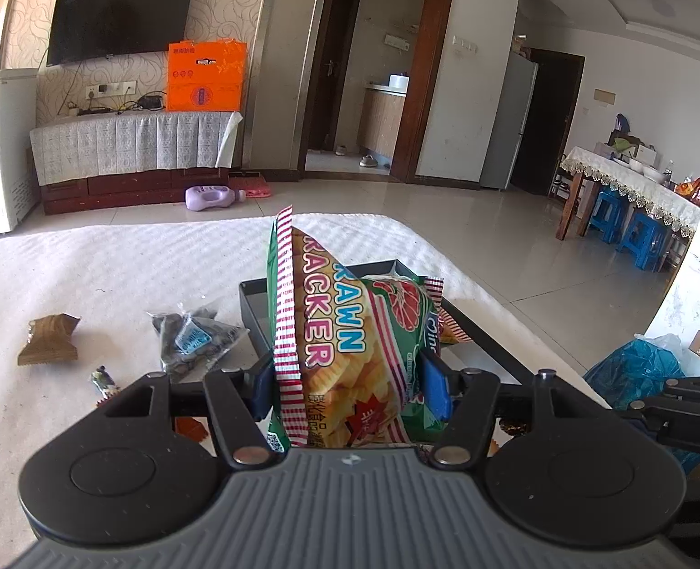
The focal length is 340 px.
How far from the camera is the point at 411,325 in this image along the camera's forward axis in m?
0.133

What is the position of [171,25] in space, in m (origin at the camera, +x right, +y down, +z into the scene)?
(-1.046, -1.489, 1.325)

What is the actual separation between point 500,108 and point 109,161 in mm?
3204

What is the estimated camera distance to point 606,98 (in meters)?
2.753

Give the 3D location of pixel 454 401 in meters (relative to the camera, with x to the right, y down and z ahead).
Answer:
(0.033, 0.037, 0.099)

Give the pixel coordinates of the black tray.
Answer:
(485, 339)

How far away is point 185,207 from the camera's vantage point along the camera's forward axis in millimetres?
1617

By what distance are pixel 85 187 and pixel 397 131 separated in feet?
8.544

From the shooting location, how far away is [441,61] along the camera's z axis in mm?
2214

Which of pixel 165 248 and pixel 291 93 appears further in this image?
pixel 291 93

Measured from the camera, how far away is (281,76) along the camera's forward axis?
6.037ft

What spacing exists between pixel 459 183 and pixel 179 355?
123.63 inches

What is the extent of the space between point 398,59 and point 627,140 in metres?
2.785

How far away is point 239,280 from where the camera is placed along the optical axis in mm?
357

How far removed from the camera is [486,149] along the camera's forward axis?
9.504 ft

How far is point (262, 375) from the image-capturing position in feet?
0.345

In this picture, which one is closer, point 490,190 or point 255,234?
point 255,234

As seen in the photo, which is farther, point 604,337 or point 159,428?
point 604,337
